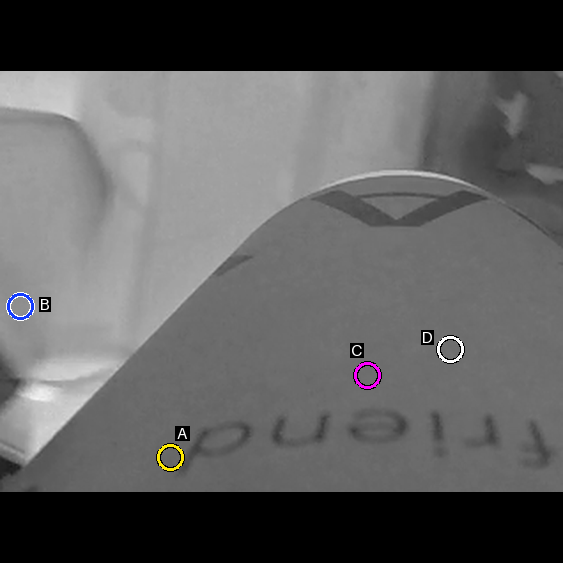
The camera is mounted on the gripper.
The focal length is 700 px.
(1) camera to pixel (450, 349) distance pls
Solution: 0.071 m.
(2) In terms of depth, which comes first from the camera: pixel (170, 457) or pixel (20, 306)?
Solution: Pixel (170, 457).
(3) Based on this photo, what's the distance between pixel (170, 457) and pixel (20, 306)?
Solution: 0.057 m.
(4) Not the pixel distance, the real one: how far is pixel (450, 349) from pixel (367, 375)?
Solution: 0.010 m.
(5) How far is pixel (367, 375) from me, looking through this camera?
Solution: 0.068 m.
